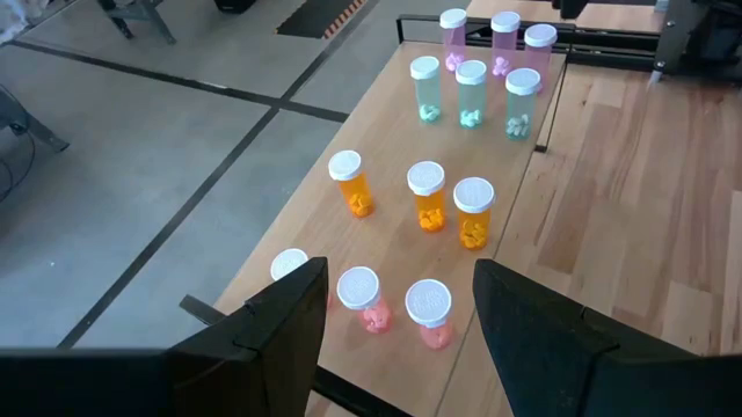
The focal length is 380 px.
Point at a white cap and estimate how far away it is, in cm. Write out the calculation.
Location: (429, 294)
Edge pixels: (419, 324), (436, 281)
Span in pixels = sqrt((436 - 419)^2 + (324 - 281)^2) = 46 px
Physical span ≈ 2.7 cm
Distance from the camera = focal length * physical span / span in pixels = 380 * 2.7 / 46 = 22.3 cm
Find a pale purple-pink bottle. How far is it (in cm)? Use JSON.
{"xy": [506, 21], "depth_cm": 36.7}
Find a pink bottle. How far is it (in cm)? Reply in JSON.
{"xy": [359, 291], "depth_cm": 23.1}
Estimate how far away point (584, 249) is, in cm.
43.0
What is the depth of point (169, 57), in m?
2.889
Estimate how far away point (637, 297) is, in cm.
38.8
